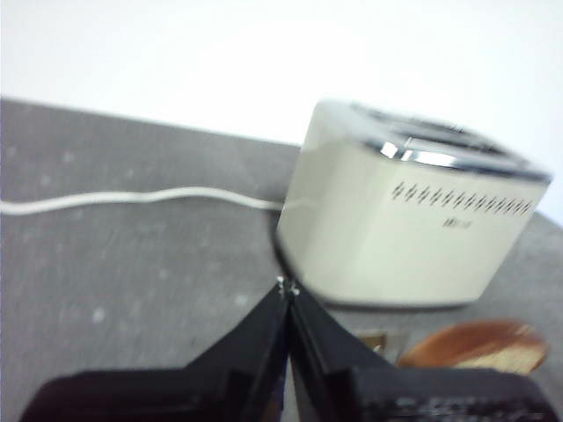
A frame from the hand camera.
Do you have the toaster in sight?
Yes.
